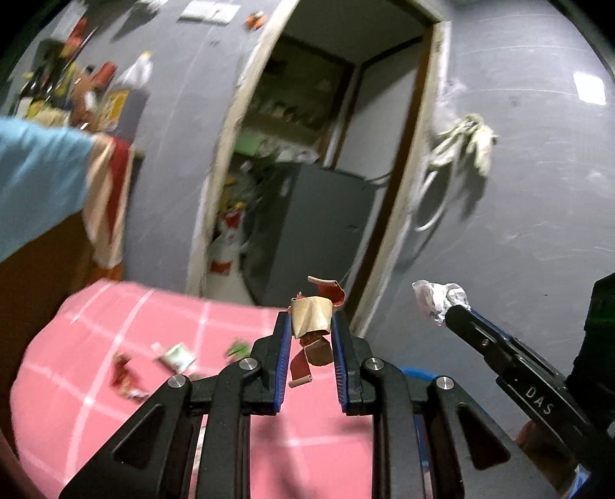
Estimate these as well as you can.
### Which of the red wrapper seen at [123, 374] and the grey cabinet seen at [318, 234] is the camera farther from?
the grey cabinet

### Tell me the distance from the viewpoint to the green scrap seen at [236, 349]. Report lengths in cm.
28.0 cm

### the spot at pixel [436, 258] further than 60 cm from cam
yes

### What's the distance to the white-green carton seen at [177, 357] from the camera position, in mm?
248 mm

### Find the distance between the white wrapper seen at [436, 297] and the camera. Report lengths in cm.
13.9 cm

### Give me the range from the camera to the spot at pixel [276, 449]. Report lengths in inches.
6.8 in

